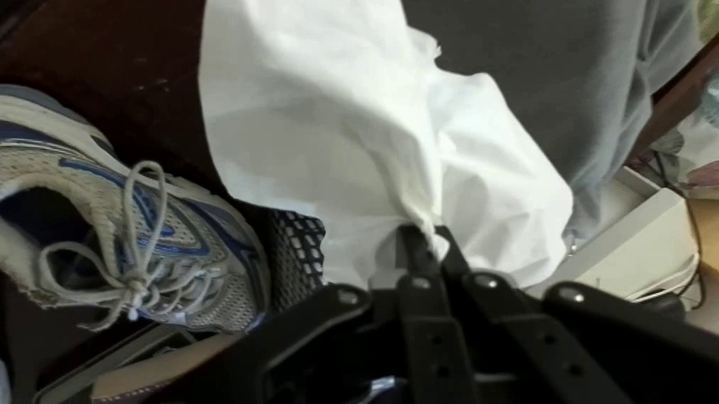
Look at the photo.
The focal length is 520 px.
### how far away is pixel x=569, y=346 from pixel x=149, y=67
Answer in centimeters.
~33.4 centimeters

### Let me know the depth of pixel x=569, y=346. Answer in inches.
~3.8 inches

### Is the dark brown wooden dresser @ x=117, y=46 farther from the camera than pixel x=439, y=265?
yes

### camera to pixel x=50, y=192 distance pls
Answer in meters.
~0.316 meters

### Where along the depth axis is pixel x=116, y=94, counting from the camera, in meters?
~0.351 meters

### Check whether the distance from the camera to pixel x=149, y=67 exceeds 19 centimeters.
yes

